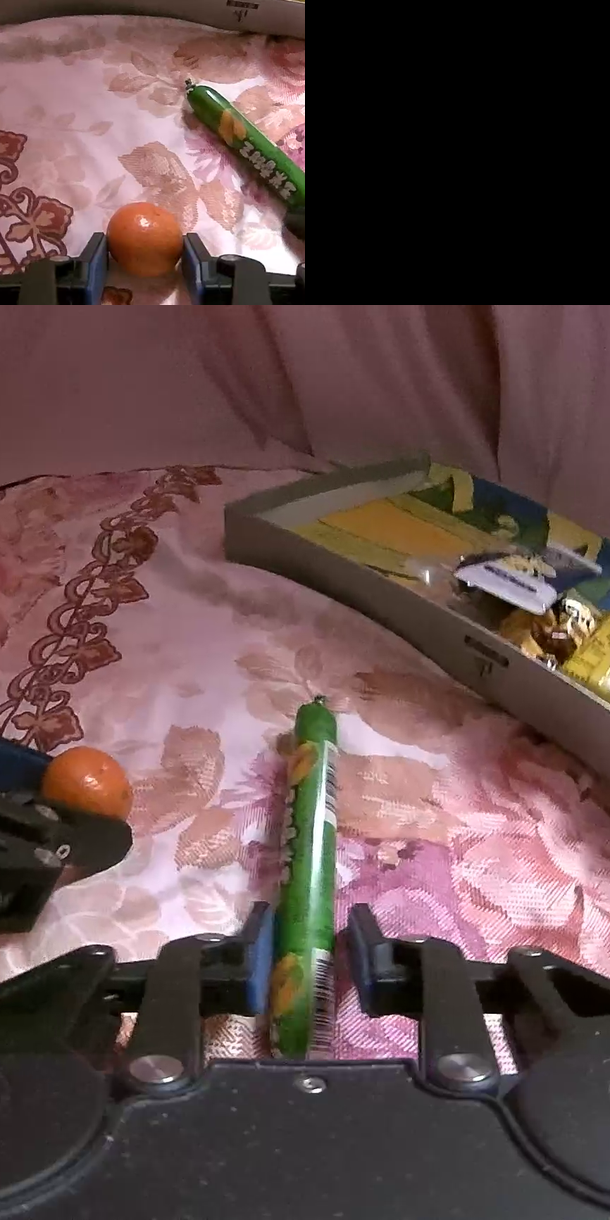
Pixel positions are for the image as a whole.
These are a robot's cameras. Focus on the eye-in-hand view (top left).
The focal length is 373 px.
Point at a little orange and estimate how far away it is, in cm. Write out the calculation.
Location: (145, 239)
Edges: (144, 202), (144, 278)
Size in the image = 278 − 202 = 76 px
Actual size ≈ 3.1 cm
Distance from the camera = focal length × actual size / size in the image = 373 × 3.1 / 76 = 15.2 cm
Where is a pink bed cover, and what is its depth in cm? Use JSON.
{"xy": [41, 105], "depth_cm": 21.0}
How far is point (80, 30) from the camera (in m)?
0.240
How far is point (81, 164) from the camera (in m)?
0.190
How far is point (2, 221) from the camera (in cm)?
16.4
